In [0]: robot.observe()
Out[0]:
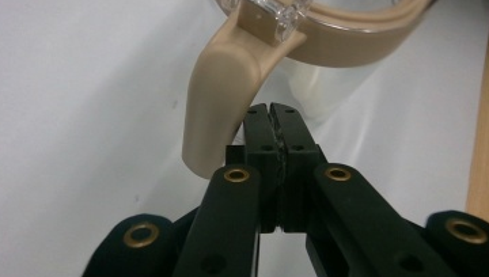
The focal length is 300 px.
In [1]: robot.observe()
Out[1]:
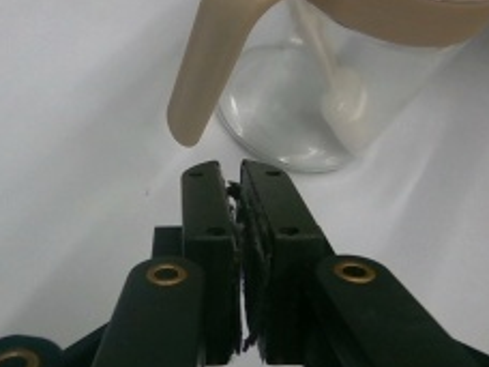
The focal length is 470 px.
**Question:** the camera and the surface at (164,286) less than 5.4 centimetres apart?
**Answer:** No.

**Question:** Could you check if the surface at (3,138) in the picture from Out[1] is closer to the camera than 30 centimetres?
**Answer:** Yes.

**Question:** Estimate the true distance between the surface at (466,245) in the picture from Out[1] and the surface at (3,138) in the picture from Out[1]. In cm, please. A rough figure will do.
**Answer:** Somewhere around 20 centimetres.

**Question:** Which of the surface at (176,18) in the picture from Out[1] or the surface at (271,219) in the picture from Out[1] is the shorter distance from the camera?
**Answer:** I'd say the surface at (271,219) in the picture from Out[1].

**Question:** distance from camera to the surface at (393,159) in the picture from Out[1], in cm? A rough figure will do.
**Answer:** 23 centimetres from the camera.

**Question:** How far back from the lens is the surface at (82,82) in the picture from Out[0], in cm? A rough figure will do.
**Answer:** 16 centimetres.

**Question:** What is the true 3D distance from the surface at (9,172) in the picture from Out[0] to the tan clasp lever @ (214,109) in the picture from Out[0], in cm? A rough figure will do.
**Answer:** I'd say 11 centimetres.

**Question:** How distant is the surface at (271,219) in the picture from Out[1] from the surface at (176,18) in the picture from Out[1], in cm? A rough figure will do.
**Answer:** About 17 centimetres.

